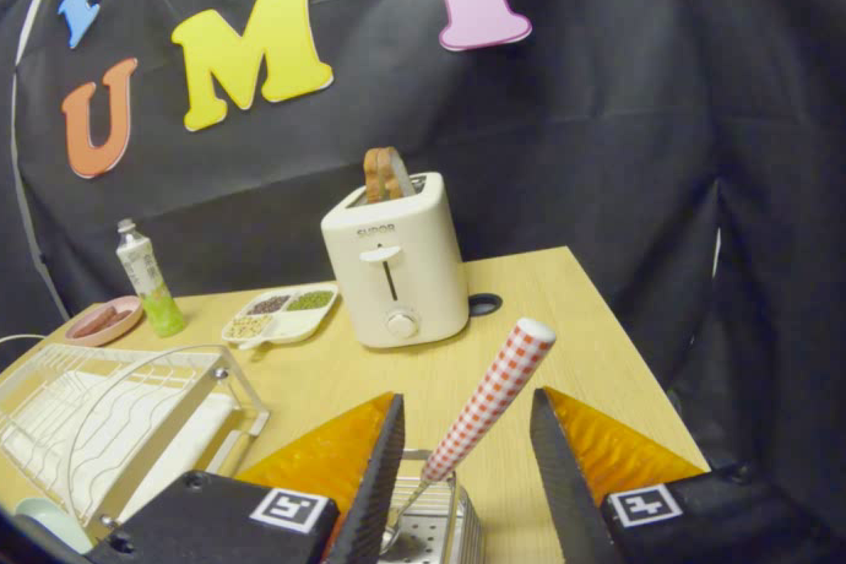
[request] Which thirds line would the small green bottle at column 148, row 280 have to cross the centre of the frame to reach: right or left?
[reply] right
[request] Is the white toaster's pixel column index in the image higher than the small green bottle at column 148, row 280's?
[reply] yes
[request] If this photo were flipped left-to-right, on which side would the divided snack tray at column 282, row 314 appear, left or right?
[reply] right
